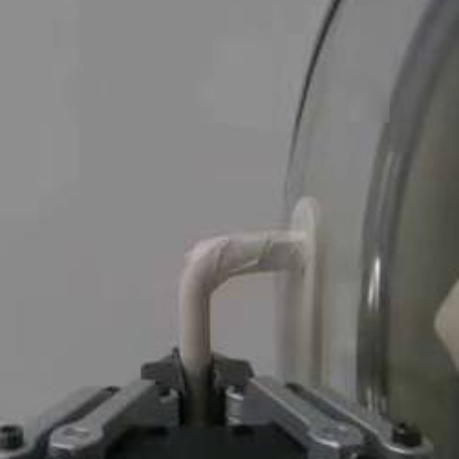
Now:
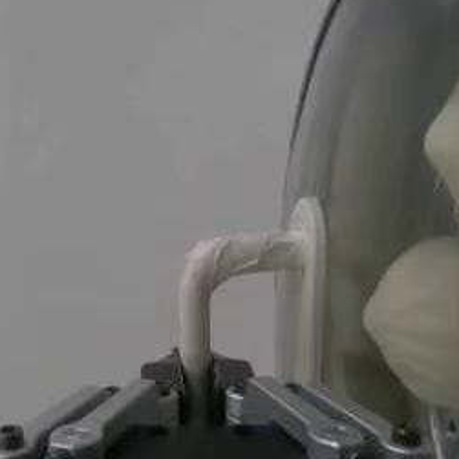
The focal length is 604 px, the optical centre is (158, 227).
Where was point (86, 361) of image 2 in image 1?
[139, 355]
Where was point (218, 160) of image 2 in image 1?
[277, 163]
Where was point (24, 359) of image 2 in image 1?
[79, 350]
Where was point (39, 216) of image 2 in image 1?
[98, 212]
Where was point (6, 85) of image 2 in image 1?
[71, 82]
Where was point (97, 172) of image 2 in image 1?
[157, 171]
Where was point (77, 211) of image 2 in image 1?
[136, 208]
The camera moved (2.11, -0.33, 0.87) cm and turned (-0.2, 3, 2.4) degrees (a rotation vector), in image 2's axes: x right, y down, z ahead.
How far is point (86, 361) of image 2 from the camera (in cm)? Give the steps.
Same point in image 1: (139, 355)
Lens distortion: small
Corrected for the turn = (139, 355) rotated by (0.2, -3, -2.4) degrees = (113, 355)
Shift in x = 113 − 86 = 27 px
Pixels from centre = 113 − 158 = -45 px
Depth = (focal length × move right − pixels from centre × move ahead) ÷ shift = (604 × 2.11 − (-45) × 0.87) ÷ 27 = (1274.44 − (-39.15)) ÷ 27 = 1313.59 ÷ 27 = 48.7 cm
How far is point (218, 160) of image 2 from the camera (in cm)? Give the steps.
Same point in image 1: (277, 163)
Lens distortion: small
Corrected for the turn = (277, 163) rotated by (0.2, -3, -2.4) degrees = (242, 157)
Shift in x = 242 − 218 = 24 px
Pixels from centre = 242 − 158 = 84 px
Depth = (focal length × move right − pixels from centre × move ahead) ÷ shift = (604 × 2.11 − 84 × 0.87) ÷ 24 = (1274.44 − 73.08) ÷ 24 = 1201.36 ÷ 24 = 50.1 cm
